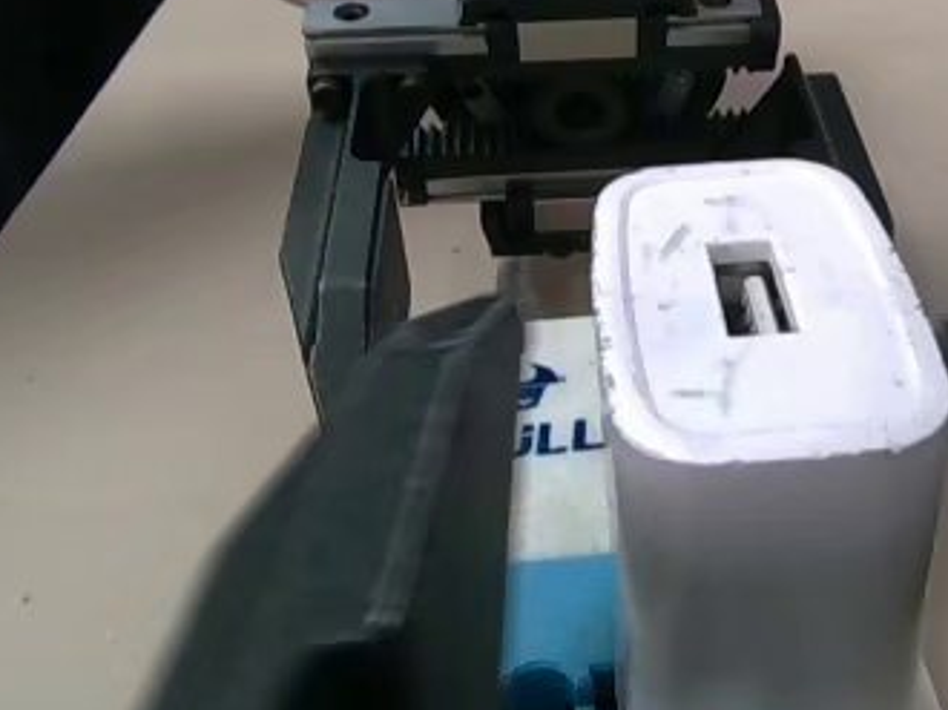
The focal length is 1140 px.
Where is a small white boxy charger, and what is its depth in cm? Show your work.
Position in the image: (777, 389)
Opposite edges: (616, 525), (937, 504)
Size in pixels = √((937 - 616)² + (525 - 504)²) = 322 px
Real size ≈ 2.4 cm
Depth = focal length × real size / size in pixels = 1140 × 2.4 / 322 = 8.5 cm
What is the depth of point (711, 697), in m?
0.09
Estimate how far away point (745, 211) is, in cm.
10.1
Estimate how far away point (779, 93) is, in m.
0.18
